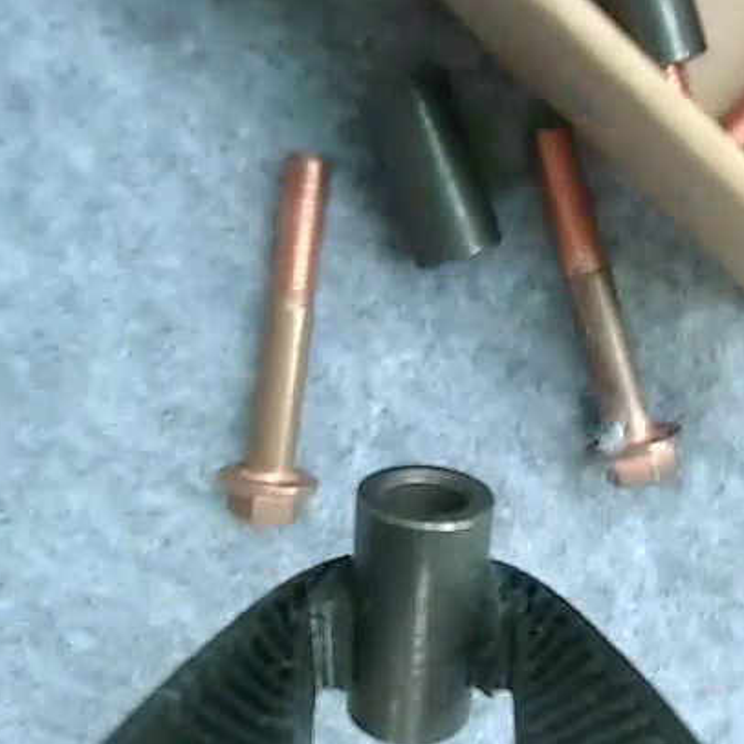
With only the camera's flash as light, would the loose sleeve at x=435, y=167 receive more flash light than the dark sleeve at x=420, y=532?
no
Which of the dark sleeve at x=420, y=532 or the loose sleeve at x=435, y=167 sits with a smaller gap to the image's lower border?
the dark sleeve
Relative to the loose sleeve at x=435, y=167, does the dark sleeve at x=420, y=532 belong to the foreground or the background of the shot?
the foreground
